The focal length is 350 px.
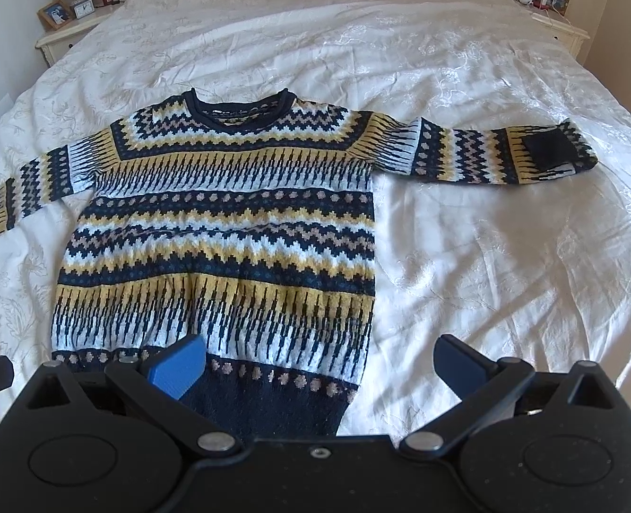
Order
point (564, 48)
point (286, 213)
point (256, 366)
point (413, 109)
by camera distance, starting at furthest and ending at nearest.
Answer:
point (564, 48), point (413, 109), point (286, 213), point (256, 366)

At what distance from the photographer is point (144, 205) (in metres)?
0.415

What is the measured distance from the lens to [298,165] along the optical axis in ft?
1.485

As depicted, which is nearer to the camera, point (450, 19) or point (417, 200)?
point (417, 200)

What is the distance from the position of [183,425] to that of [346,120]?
1.699ft

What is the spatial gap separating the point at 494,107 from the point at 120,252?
612 mm

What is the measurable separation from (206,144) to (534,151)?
470mm

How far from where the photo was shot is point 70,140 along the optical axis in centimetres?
51.1

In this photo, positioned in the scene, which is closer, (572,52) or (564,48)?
(564,48)

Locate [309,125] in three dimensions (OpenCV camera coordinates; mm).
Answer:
(-9, -194, 499)

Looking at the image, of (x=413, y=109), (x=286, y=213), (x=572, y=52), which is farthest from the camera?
(x=572, y=52)

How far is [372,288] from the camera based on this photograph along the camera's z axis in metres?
0.348

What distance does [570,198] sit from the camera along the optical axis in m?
0.353

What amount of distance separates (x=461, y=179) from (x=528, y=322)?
0.204 m

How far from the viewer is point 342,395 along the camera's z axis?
0.297 meters

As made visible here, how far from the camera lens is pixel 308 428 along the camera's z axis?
0.924ft

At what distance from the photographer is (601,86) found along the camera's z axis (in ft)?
2.106

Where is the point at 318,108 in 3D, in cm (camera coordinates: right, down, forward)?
(0.4, -23.3, 52.1)

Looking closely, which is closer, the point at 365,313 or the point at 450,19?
the point at 365,313

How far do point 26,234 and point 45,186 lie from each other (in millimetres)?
82

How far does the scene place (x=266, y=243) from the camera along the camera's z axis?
1.184 ft

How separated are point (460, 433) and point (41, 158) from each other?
0.665 meters

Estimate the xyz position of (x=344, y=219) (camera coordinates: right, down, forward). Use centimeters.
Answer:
(3.3, -4.2, 39.9)
